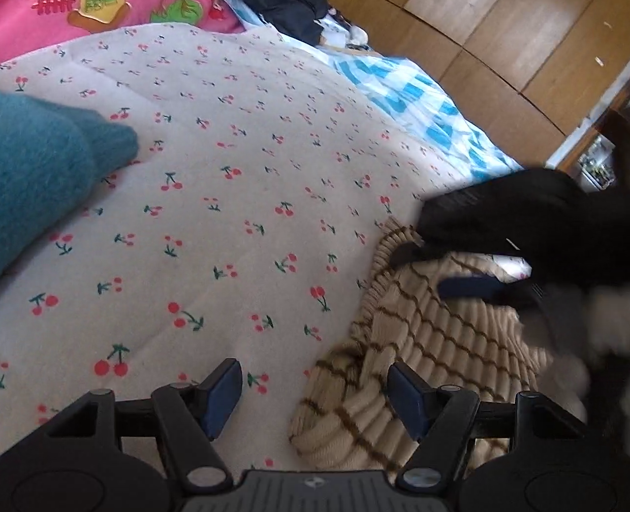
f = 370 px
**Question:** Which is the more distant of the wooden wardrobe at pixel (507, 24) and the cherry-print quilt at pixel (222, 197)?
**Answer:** Looks like the wooden wardrobe.

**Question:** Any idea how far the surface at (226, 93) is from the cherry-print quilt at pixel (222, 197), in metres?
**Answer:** Looks like 0.166 m.

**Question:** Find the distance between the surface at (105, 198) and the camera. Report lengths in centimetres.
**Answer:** Its depth is about 18.7 cm.

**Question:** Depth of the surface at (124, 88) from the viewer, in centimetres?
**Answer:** Looks like 25.2 cm.

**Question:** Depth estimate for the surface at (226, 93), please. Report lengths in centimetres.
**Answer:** It's about 33.1 cm away.

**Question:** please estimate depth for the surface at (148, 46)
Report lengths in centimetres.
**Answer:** 33.1 cm.

